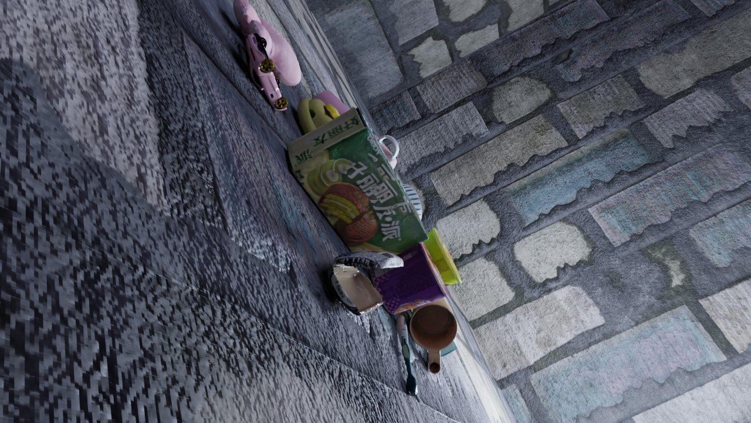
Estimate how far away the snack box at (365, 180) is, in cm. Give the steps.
Endpoints: (327, 121), (398, 254)
Physical size ≈ 21.6 cm
Size in the image = √((398 - 327)² + (254 - 121)²) = 151 px
Focal length ≈ 540 px
Depth = focal length · physical size / size in the image = 540 · 21.6 / 151 = 77.2 cm
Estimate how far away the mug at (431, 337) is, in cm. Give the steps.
Endpoints: (412, 313), (440, 369)
Physical size ≈ 11.5 cm
Size in the image = √((440 - 412)² + (369 - 313)²) = 63 px
Depth = focal length · physical size / size in the image = 540 · 11.5 / 63 = 98.6 cm
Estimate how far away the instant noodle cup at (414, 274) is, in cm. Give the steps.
Endpoints: (382, 304), (440, 274)
Physical size ≈ 10.4 cm
Size in the image = √((440 - 382)² + (304 - 274)²) = 65 px
Depth = focal length · physical size / size in the image = 540 · 10.4 / 65 = 86.4 cm
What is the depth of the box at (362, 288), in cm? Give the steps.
Endpoints: (332, 265), (403, 265)
Physical size ≈ 8.5 cm
Size in the image = 403 - 332 = 71 px
Depth = focal length · physical size / size in the image = 540 · 8.5 / 71 = 64.6 cm
